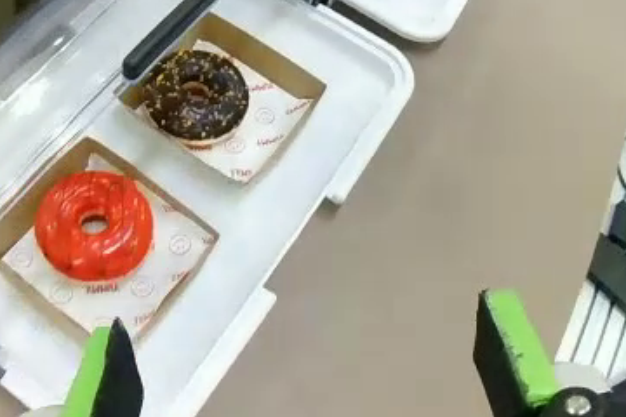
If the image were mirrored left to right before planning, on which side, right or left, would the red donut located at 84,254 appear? right
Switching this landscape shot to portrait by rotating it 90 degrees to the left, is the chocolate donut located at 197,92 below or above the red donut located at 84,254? above
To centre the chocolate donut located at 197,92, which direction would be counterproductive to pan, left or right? right
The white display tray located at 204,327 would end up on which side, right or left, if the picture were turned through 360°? left
